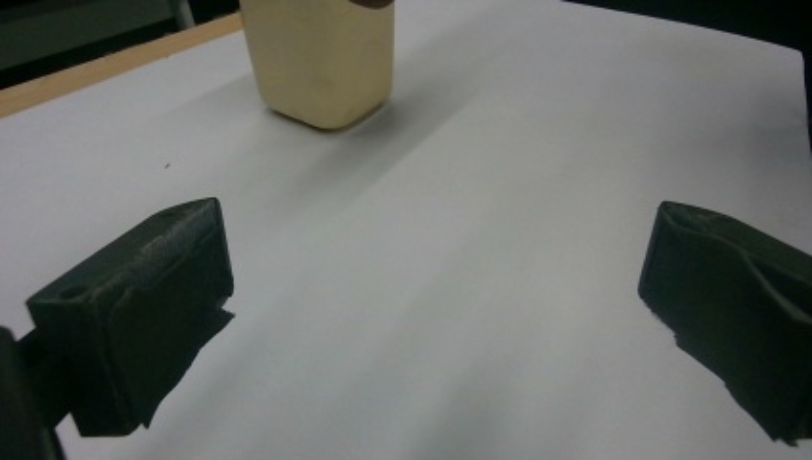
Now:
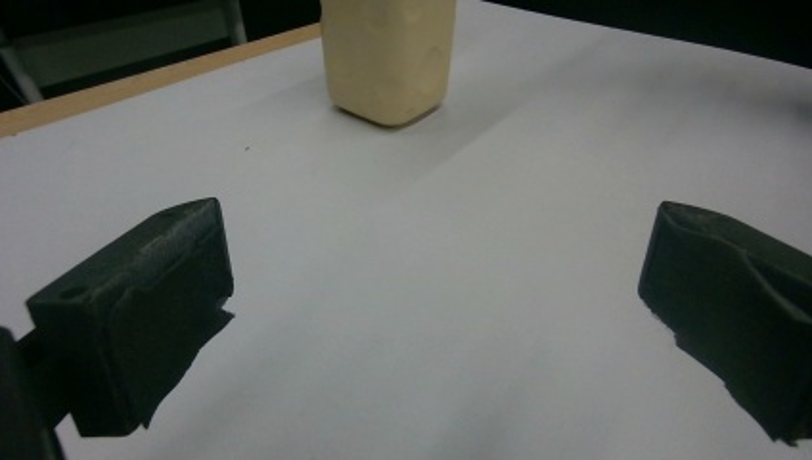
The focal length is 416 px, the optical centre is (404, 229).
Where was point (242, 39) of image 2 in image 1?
[189, 21]
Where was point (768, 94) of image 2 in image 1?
[722, 71]
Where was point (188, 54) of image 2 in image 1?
[125, 40]
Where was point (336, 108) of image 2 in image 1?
[270, 111]
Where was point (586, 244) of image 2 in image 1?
[544, 256]
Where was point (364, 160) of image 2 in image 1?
[303, 171]
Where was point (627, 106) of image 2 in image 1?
[583, 91]
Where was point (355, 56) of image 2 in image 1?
[283, 54]
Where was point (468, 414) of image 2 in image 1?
out of view
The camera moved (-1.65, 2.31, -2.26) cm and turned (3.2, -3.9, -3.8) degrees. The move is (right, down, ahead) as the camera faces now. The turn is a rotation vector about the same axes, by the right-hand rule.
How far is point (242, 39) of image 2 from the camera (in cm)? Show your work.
In image 1: (189, 21)
Lens distortion: small
Without the rotation = (189, 21) rotated by (-3.2, 3.9, 3.8) degrees = (241, 43)
Disparity in y = 43 - 39 = 4 px, too small to triangulate
Depth by eye ≈ 167.1 cm
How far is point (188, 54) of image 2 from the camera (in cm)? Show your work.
In image 1: (125, 40)
Lens distortion: small
Without the rotation = (125, 40) rotated by (-3.2, 3.9, 3.8) degrees = (182, 58)
Disparity in x = 182 - 188 = -6 px, too small to triangulate
Depth by eye ≈ 161.3 cm
